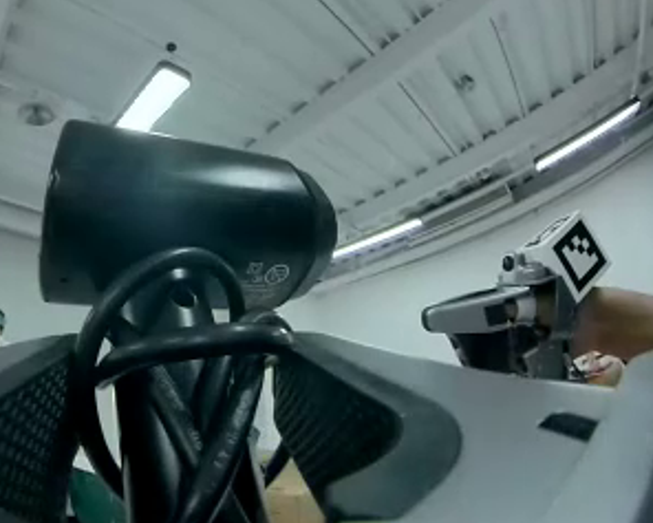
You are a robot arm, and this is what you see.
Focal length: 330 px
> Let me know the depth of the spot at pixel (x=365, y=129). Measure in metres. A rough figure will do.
2.67 m
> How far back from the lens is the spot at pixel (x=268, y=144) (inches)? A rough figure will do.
93 in
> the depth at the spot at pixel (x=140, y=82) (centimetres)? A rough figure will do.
158 cm
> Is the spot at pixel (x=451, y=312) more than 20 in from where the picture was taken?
no
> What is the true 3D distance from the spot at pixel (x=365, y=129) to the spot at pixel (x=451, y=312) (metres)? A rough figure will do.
2.57 m
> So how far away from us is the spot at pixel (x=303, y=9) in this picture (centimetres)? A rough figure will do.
148 cm
